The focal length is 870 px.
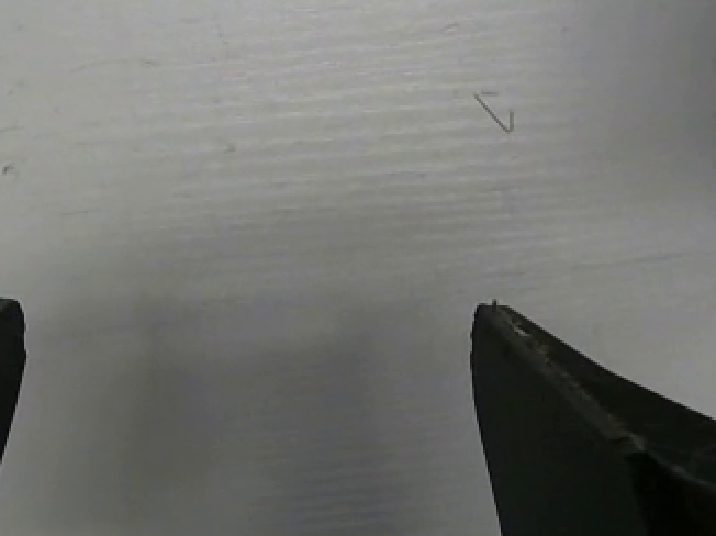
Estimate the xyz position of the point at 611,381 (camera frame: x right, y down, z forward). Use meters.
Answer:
(0.030, 0.013, 0.108)

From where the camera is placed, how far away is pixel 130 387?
223 millimetres

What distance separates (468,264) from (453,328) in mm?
17

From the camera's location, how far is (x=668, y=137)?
21.2 centimetres

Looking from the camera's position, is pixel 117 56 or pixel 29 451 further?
pixel 29 451

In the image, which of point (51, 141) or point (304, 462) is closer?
point (51, 141)

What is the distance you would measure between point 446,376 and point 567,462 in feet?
0.40

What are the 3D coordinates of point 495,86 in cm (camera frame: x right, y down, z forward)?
(3.2, -4.3, 20.7)

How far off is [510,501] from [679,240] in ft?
0.38

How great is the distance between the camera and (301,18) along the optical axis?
200 millimetres

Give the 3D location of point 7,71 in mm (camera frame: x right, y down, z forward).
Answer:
(-85, -48, 199)

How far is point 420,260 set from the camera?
21.7cm

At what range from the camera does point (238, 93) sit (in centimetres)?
20.4

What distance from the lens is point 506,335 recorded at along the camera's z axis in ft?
0.42

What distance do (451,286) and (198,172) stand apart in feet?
0.23

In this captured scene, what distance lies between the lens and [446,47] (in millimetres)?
204

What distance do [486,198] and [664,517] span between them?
141 millimetres

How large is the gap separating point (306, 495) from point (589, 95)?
125mm

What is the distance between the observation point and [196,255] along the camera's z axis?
0.702ft

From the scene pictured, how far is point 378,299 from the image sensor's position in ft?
0.72

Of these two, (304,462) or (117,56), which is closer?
(117,56)
